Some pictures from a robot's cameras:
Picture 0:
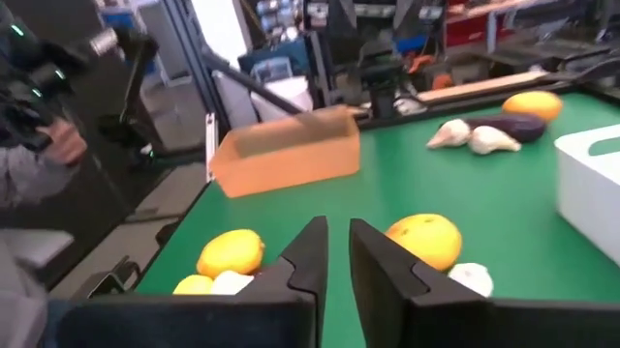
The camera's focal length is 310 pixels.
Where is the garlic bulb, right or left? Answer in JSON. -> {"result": "right"}
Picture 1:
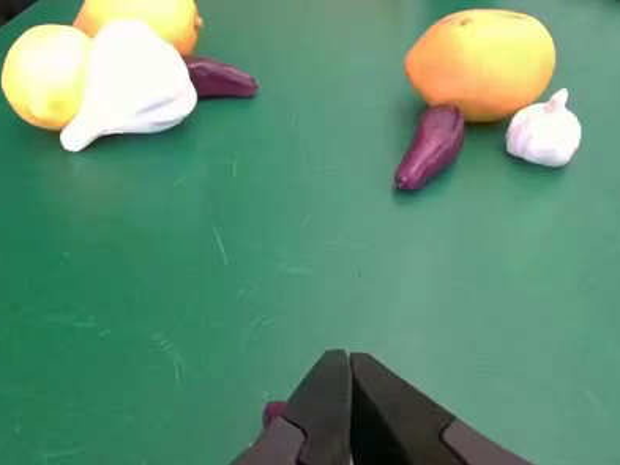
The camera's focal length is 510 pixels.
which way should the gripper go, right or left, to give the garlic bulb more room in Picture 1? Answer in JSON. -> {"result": "left"}
